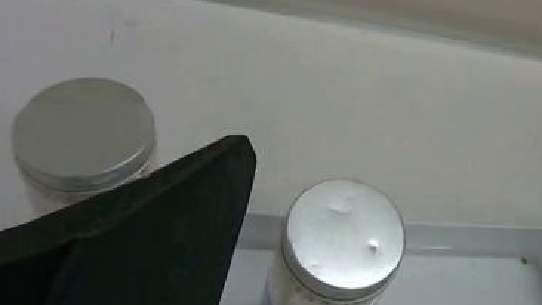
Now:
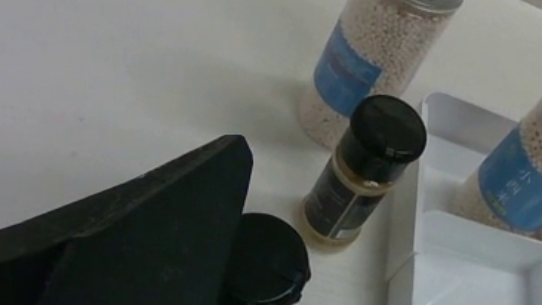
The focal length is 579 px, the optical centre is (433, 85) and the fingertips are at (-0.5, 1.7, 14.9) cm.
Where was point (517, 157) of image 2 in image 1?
out of view
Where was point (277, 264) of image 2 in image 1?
out of view
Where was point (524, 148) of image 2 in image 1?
[270, 298]
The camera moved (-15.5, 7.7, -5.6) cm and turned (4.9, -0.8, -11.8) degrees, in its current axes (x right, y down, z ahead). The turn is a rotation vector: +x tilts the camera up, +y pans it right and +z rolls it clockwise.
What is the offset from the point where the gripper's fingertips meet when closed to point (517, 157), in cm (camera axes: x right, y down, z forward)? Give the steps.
Same point in image 1: out of view, so can't triangulate
Estimated depth ≈ 34.4 cm
Right of the camera = (x - centre x) · depth / focal length = (517 - 433) · 34.4 / 579 = 5.0 cm
Down from the camera = (y - centre y) · depth / focal length = (157 - 85) · 34.4 / 579 = 4.3 cm
From the fingertips = (right, down, depth) - fingertips = (5.0, 4.3, 34.4) - (-0.5, 1.7, 14.9) = (5.5, 2.6, 19.5) cm
If I closed now, would that point be between the fingertips? no
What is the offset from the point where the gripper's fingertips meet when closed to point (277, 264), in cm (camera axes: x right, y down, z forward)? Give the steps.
Same point in image 1: out of view, so can't triangulate
Estimated depth ≈ 21.3 cm
Right of the camera = (x - centre x) · depth / focal length = (277 - 433) · 21.3 / 579 = -5.7 cm
Down from the camera = (y - centre y) · depth / focal length = (264 - 85) · 21.3 / 579 = 6.6 cm
From the fingertips = (right, down, depth) - fingertips = (-5.7, 6.6, 21.3) - (-0.5, 1.7, 14.9) = (-5.2, 4.9, 6.4) cm
If I closed now, would that point be between the fingertips? no
